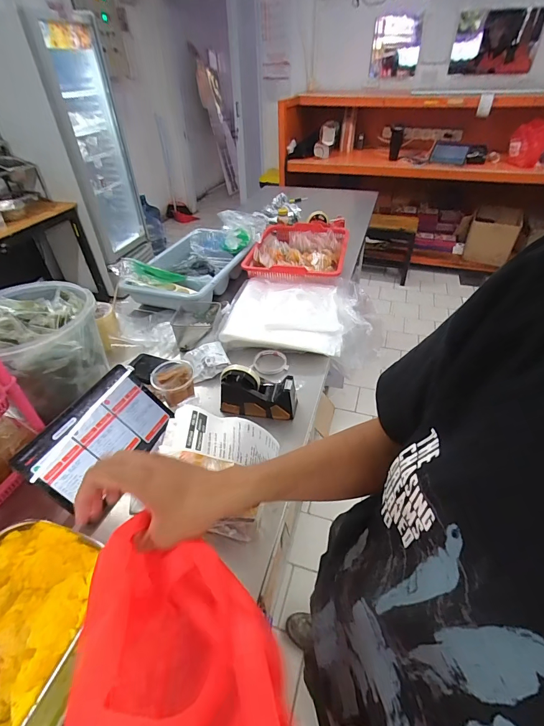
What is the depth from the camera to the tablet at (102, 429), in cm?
64.7
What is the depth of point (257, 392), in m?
0.705
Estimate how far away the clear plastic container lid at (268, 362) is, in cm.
87.9
